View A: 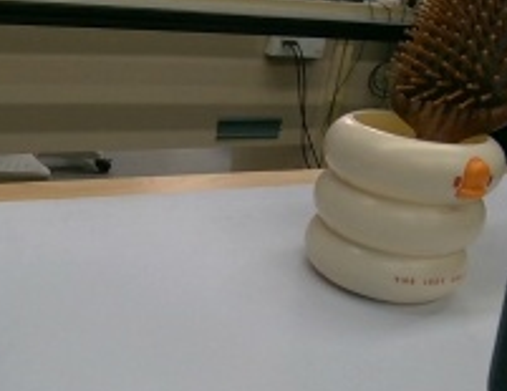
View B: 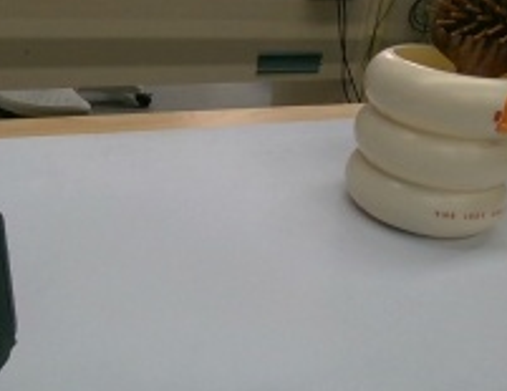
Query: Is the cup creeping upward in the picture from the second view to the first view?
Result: no
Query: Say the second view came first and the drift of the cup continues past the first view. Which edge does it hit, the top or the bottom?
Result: the bottom
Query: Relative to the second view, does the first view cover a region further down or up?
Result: up
